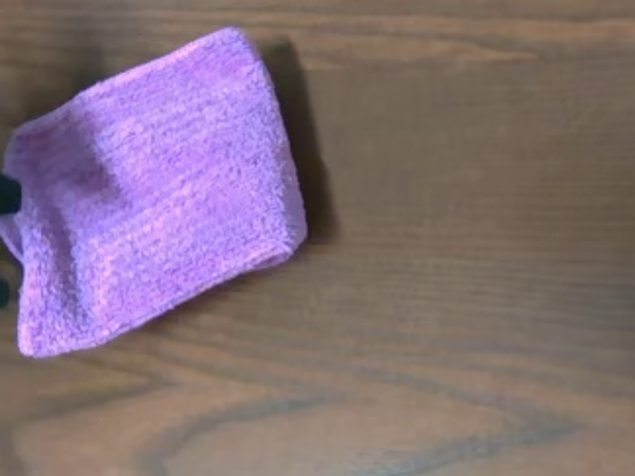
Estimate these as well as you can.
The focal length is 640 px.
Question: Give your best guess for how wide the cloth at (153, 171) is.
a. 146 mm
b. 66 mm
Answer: a

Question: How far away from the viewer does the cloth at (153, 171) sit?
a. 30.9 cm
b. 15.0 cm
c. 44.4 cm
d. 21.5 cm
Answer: a

